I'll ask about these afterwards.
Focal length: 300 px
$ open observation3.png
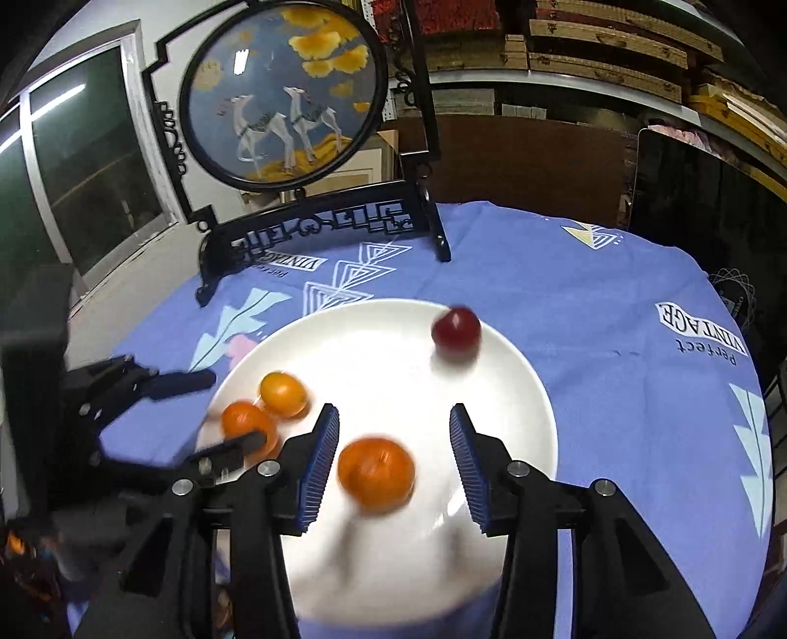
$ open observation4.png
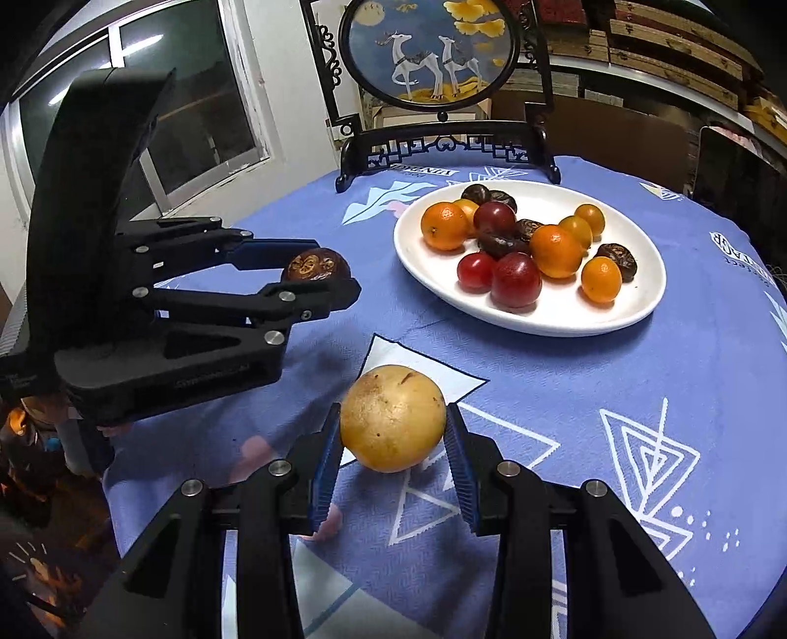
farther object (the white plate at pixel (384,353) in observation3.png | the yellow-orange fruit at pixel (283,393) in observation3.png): the white plate
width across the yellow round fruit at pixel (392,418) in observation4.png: 1.5 inches
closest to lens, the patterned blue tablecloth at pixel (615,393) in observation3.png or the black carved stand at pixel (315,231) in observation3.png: the patterned blue tablecloth
